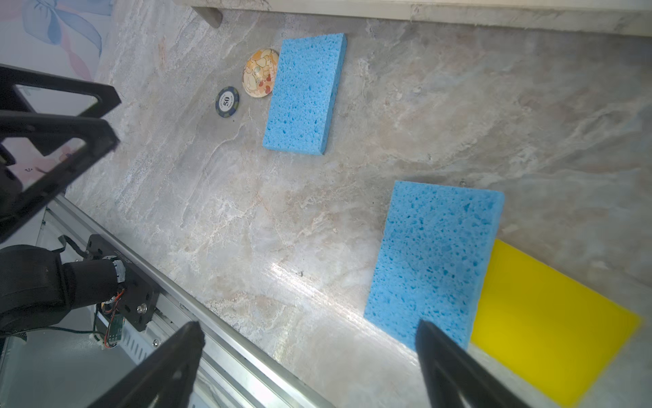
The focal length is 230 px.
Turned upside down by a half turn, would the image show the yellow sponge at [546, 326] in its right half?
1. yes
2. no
2
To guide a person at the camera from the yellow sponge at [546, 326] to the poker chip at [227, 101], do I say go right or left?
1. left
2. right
1
